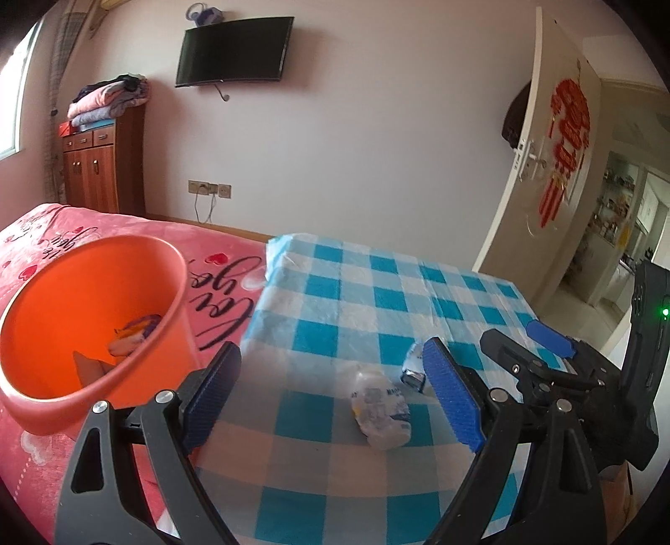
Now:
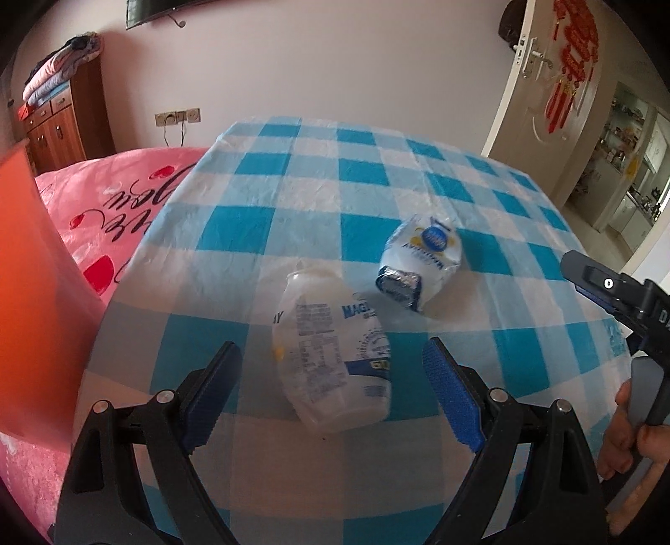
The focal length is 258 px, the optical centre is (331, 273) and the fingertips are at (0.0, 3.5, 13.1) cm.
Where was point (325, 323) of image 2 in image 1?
[378, 397]
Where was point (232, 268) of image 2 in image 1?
[318, 365]
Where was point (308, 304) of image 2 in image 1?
[370, 388]
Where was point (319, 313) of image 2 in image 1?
[375, 393]
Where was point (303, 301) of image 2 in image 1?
[367, 386]
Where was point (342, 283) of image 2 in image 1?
[385, 378]
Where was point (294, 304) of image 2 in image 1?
[363, 388]
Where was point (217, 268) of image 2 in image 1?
[309, 364]
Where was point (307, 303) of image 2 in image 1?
[369, 387]
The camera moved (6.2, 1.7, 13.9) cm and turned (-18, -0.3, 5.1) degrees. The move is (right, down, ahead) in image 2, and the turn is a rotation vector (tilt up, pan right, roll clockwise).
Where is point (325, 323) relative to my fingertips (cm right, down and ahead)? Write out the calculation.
Match in image 1: (378, 397)
Lens distortion: too large to triangulate
Depth ≈ 13.5 cm
Right of the camera = (x − centre x) × depth ÷ focal length = (325 − 331) × 13.5 ÷ 258 = -0.3 cm
Down from the camera = (y − centre y) × depth ÷ focal length = (323 − 273) × 13.5 ÷ 258 = 2.6 cm
Offset = (right, down, depth) − fingertips = (-0.3, 2.6, 13.5) − (0.0, 3.5, 13.1) = (-0.3, -0.9, 0.4) cm
Is that point where the fingertips would close? maybe
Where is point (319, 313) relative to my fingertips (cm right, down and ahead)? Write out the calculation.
Match in image 1: (375, 393)
Lens distortion: too large to triangulate
Depth ≈ 13.6 cm
Right of the camera = (x − centre x) × depth ÷ focal length = (319 − 331) × 13.6 ÷ 258 = -0.6 cm
Down from the camera = (y − centre y) × depth ÷ focal length = (313 − 273) × 13.6 ÷ 258 = 2.1 cm
Offset = (right, down, depth) − fingertips = (-0.6, 2.1, 13.6) − (0.0, 3.5, 13.1) = (-0.6, -1.4, 0.5) cm
Is that point where the fingertips would close? maybe
